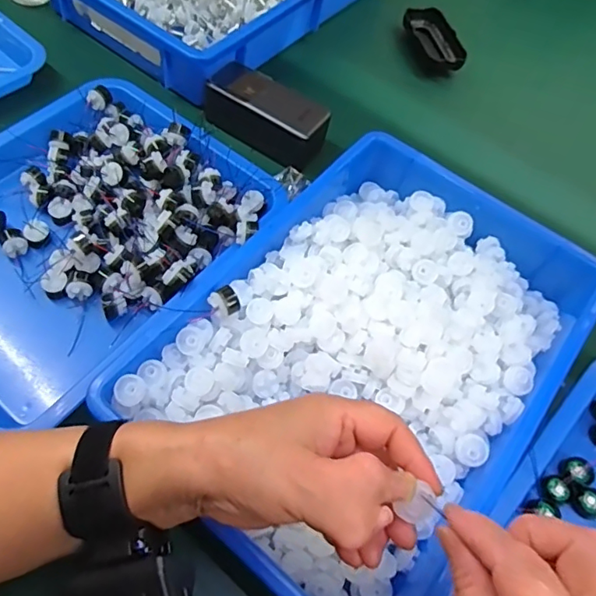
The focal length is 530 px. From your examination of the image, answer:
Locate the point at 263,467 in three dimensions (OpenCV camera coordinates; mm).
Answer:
(-17, 79, 249)

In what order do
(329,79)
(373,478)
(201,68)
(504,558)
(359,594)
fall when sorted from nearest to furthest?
(504,558)
(373,478)
(359,594)
(201,68)
(329,79)

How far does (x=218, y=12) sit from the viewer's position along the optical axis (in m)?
0.643

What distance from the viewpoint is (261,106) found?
533 millimetres

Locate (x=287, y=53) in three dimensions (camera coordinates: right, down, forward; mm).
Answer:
(-16, -306, 653)

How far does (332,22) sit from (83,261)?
0.483m

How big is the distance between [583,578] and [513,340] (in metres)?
0.227

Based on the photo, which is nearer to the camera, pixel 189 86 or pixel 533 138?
pixel 189 86

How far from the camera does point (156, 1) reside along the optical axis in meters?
0.645

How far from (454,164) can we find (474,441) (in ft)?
1.216

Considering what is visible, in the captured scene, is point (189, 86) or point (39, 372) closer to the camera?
point (39, 372)

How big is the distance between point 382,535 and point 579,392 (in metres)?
0.251

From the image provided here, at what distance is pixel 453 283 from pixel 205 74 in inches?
12.99

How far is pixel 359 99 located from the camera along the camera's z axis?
0.652 meters

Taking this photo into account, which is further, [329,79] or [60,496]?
[329,79]

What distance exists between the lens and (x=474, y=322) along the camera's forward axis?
1.447 feet

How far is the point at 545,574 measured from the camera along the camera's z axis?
226mm

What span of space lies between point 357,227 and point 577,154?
1.224 feet

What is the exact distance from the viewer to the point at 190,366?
378 mm

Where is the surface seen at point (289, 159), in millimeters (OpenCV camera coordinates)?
(-11, -144, 545)

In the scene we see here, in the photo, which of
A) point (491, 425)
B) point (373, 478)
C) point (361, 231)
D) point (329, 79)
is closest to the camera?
point (373, 478)

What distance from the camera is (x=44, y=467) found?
27.1cm

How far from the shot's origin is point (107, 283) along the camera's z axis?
428 mm
